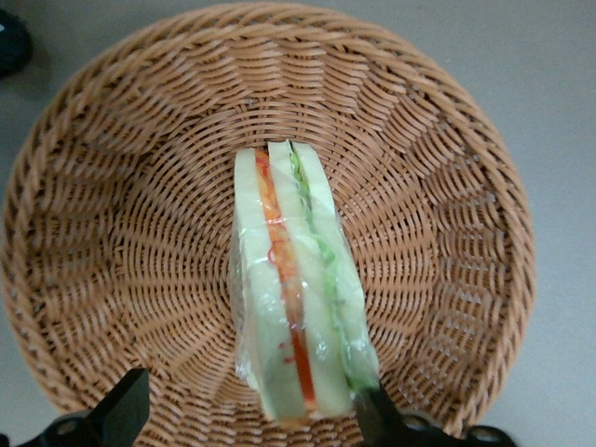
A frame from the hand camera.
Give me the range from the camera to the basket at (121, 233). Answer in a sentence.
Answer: The basket at (121, 233) sits 231 mm from the camera.
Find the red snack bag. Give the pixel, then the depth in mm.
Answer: I can't tell, because I don't see any red snack bag.
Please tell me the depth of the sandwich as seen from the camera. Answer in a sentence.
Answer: The sandwich sits 148 mm from the camera.
